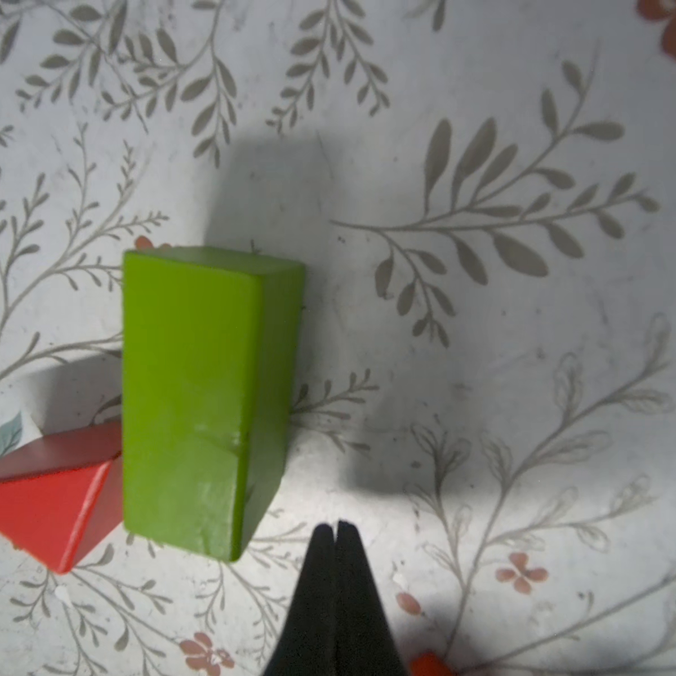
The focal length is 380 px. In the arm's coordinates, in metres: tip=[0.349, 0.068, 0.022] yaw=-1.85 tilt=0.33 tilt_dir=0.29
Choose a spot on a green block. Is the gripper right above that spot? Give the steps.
Green block: at (212, 303)
Going straight down, the gripper lands at: (351, 510)
Offset right in the image ≈ -0.023 m
Offset up in the image ≈ 0.059 m
Image right, in the arm's axes = (cos(yaw), sin(yaw)) = (cos(-1.85), sin(-1.85)) = (-0.276, -0.961)
Image up, in the arm's axes = (-sin(yaw), cos(yaw)) = (0.961, -0.276)
Move = offset right × image right + offset up × image up = -0.023 × (-0.276, -0.961) + 0.059 × (0.961, -0.276) = (0.063, 0.006) m
Target = tip + move = (0.349, 0.068) + (0.063, 0.006) = (0.412, 0.074) m
Distance to move = √(0.063² + 0.006²) = 0.063 m
Lined up (within 0.02 m)? 0.063 ≥ 0.02, so no
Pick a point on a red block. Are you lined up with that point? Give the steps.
Red block: at (47, 496)
Going straight down, the gripper lands at: (351, 510)
Offset right in the image ≈ -0.072 m
Offset up in the image ≈ 0.013 m
Image right, in the arm's axes = (cos(yaw), sin(yaw)) = (cos(-1.85), sin(-1.85)) = (-0.276, -0.961)
Image up, in the arm's axes = (-sin(yaw), cos(yaw)) = (0.961, -0.276)
Move = offset right × image right + offset up × image up = -0.072 × (-0.276, -0.961) + 0.013 × (0.961, -0.276) = (0.032, 0.066) m
Target = tip + move = (0.349, 0.068) + (0.032, 0.066) = (0.381, 0.134) m
Distance to move = √(0.032² + 0.066²) = 0.073 m
Lined up (within 0.02 m)? 0.073 ≥ 0.02, so no
